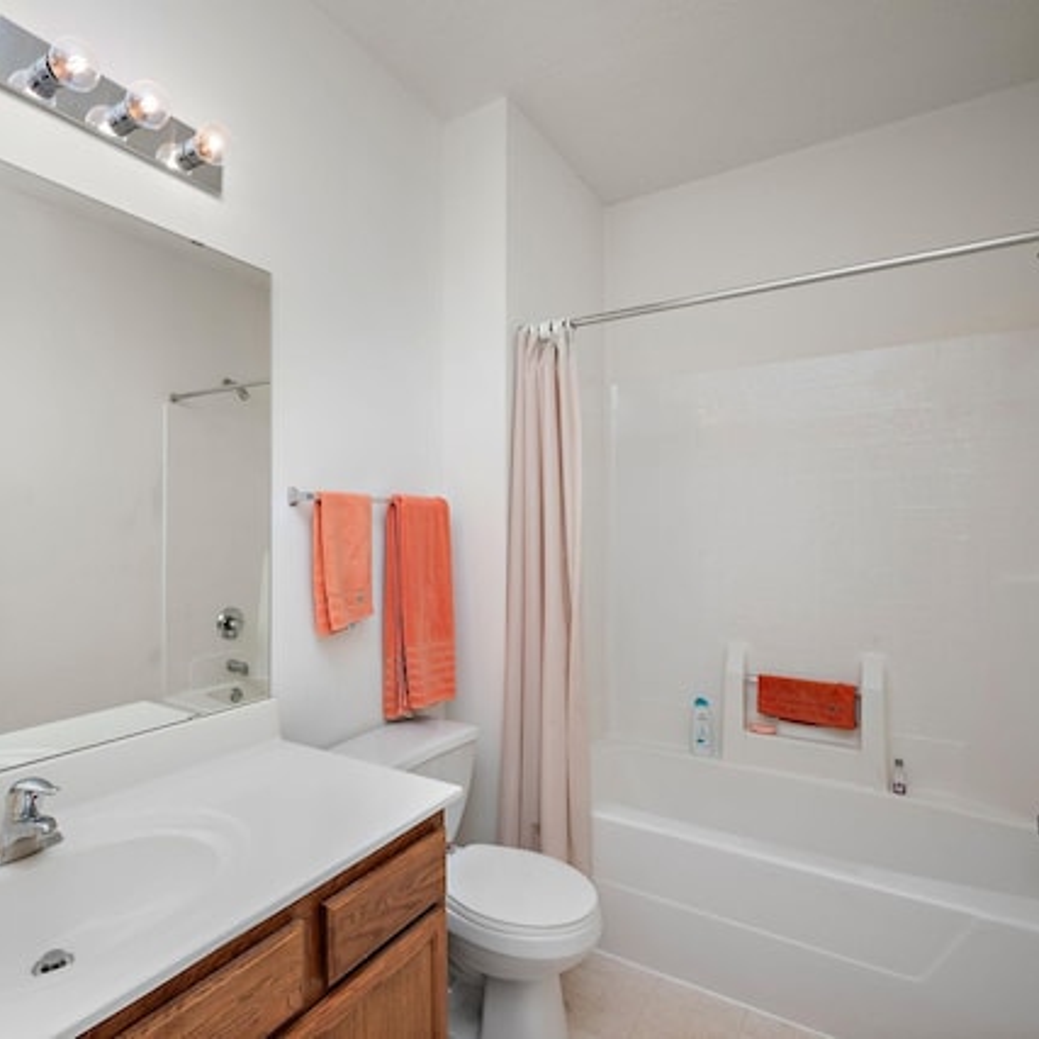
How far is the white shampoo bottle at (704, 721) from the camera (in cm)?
252.3
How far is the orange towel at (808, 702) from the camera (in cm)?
232.8
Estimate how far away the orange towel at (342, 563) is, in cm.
176.6
